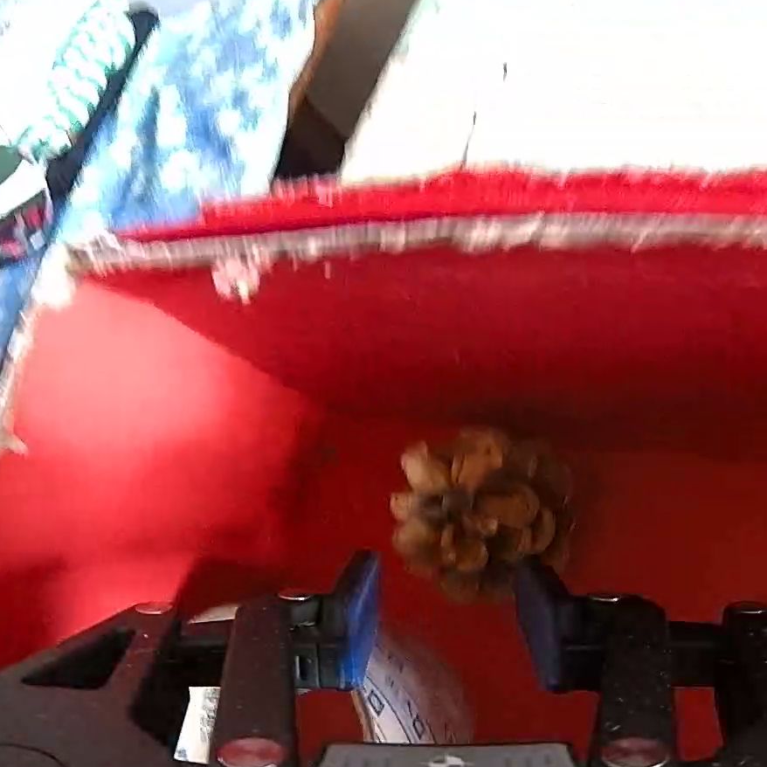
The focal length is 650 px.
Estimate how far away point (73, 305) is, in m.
0.14
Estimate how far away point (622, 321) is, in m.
0.11
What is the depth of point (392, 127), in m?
0.29
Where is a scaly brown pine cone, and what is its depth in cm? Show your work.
Position in the image: (483, 512)
Edge pixels: (392, 517), (571, 508)
Apparent size = sqrt((571 - 392)^2 + (517 - 508)^2) = 179 px
True size: about 4.9 cm
Distance = focal length * true size / apparent size = 650 * 4.9 / 179 = 17.8 cm
